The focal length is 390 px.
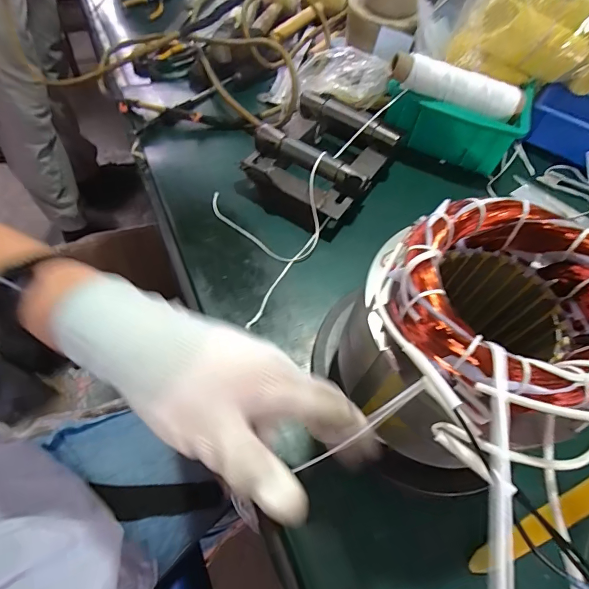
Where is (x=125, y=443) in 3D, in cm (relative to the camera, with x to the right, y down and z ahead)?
(-20.6, 18.1, 47.5)

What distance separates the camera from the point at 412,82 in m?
0.468

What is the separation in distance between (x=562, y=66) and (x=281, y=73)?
38.0 centimetres

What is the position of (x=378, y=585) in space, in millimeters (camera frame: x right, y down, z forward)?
(58, 202, 270)

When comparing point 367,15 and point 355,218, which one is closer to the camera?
point 355,218

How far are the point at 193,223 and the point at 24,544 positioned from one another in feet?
1.006

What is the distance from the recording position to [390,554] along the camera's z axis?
280mm

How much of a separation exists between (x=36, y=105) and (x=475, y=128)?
0.898 meters

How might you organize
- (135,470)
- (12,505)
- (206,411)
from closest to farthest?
(206,411), (12,505), (135,470)

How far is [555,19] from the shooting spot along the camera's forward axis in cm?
46.2

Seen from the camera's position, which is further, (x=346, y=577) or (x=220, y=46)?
(x=220, y=46)

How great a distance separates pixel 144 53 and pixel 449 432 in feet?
2.193

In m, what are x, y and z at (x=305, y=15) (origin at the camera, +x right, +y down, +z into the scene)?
(0.019, -0.485, 0.677)

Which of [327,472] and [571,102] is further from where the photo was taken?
[571,102]

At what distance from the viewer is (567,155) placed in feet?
1.793

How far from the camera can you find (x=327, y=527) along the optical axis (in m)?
0.291

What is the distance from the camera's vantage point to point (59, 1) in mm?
1541

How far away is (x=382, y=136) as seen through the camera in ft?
1.540

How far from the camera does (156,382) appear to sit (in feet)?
0.616

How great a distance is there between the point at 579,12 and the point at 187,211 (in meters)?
0.517

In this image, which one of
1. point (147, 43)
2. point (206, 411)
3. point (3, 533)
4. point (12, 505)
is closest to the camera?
point (206, 411)

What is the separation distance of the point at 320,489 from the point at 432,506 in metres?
0.084

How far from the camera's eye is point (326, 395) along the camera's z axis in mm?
223
